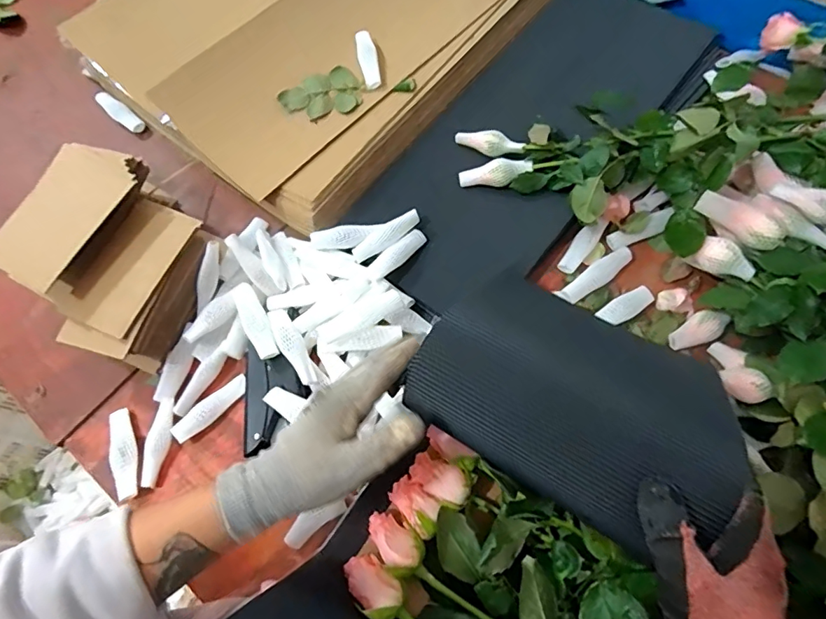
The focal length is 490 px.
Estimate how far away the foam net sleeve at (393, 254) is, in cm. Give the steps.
Endpoints: (368, 275), (424, 235)
Real size ≈ 7.7 cm
Size in the image = sqrt((424 - 368)^2 + (275 - 235)^2) = 69 px
Distance from the camera = focal length * real size / size in the image = 490 * 7.7 / 69 = 54.7 cm
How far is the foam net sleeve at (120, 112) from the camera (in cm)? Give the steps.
Endpoints: (95, 94), (145, 131)
Real size ≈ 8.5 cm
Size in the image = sqrt((145 - 95)^2 + (131 - 94)^2) = 62 px
Distance from the camera = focal length * real size / size in the image = 490 * 8.5 / 62 = 67.2 cm
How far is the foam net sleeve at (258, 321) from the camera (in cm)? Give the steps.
Endpoints: (240, 283), (269, 358)
Real size ≈ 8.6 cm
Size in the image = sqrt((269 - 240)^2 + (358 - 283)^2) = 80 px
Distance from the camera = focal length * real size / size in the image = 490 * 8.6 / 80 = 52.7 cm
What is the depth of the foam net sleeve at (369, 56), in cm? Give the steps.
Endpoints: (362, 30), (374, 89)
Real size ≈ 7.7 cm
Size in the image = sqrt((374 - 362)^2 + (89 - 30)^2) = 60 px
Distance from the camera = focal length * real size / size in the image = 490 * 7.7 / 60 = 62.9 cm
